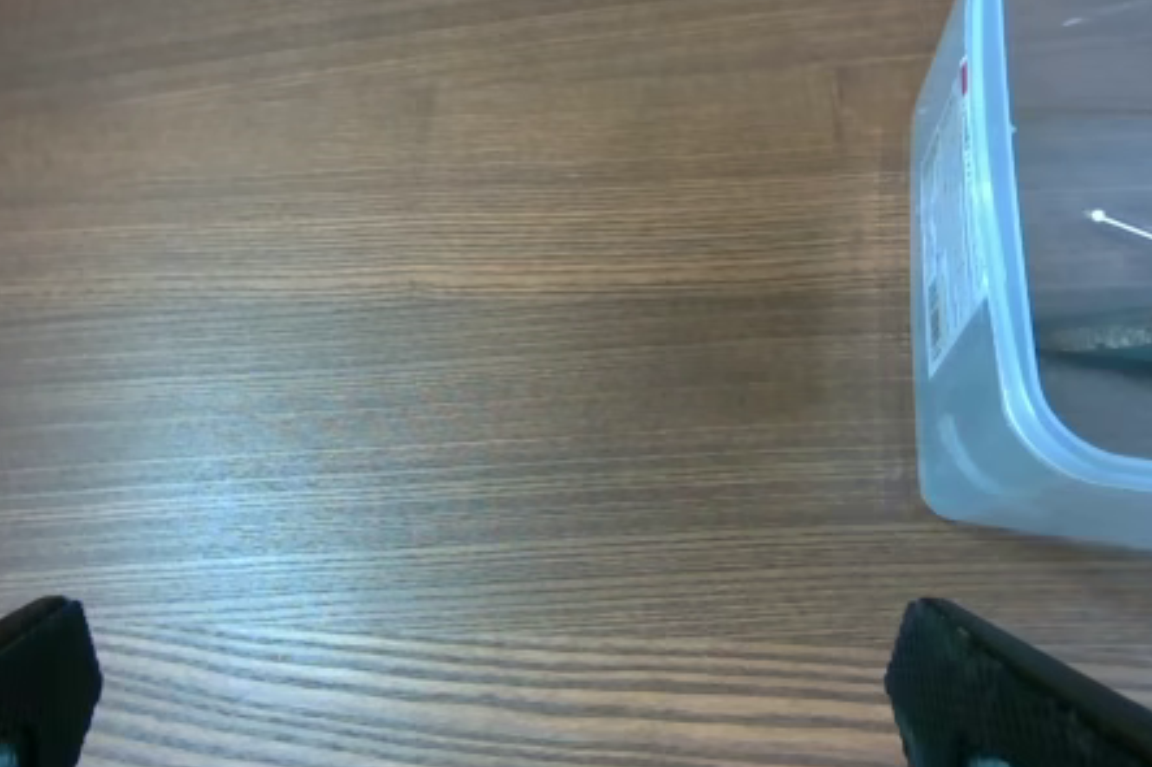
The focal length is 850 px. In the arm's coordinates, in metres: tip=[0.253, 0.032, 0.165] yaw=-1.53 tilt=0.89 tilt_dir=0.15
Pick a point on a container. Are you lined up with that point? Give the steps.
Container: at (1137, 35)
Going straight down, the gripper lands at: (576, 693)
Error right in the picture ~ 0.226 m
Error up in the picture ~ 0.236 m
Picture right, in the arm's axes = (cos(yaw), sin(yaw)) = (cos(-1.53), sin(-1.53)) = (0.041, -0.999)
Picture up, in the arm's axes = (-sin(yaw), cos(yaw)) = (0.999, 0.041)
Move = error right * picture right + error up * picture up = 0.226 * (0.041, -0.999) + 0.236 * (0.999, 0.041) = (0.245, -0.216) m
Goal = tip + move = (0.253, 0.032) + (0.245, -0.216) = (0.498, -0.184) m
Distance to move = sqrt(0.245**2 + (-0.216)**2) = 0.327 m
Lined up (within 0.02 m)? 0.327 >= 0.02, so no
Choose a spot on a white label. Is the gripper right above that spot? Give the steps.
White label: at (953, 269)
Going straight down, the gripper lands at: (576, 693)
Error right in the picture ~ 0.115 m
Error up in the picture ~ 0.111 m
Picture right, in the arm's axes = (cos(yaw), sin(yaw)) = (cos(-1.53), sin(-1.53)) = (0.041, -0.999)
Picture up, in the arm's axes = (-sin(yaw), cos(yaw)) = (0.999, 0.041)
Move = error right * picture right + error up * picture up = 0.115 * (0.041, -0.999) + 0.111 * (0.999, 0.041) = (0.116, -0.110) m
Goal = tip + move = (0.253, 0.032) + (0.116, -0.110) = (0.369, -0.078) m
Distance to move = sqrt(0.116**2 + (-0.110)**2) = 0.160 m
Lined up (within 0.02 m)? 0.160 >= 0.02, so no
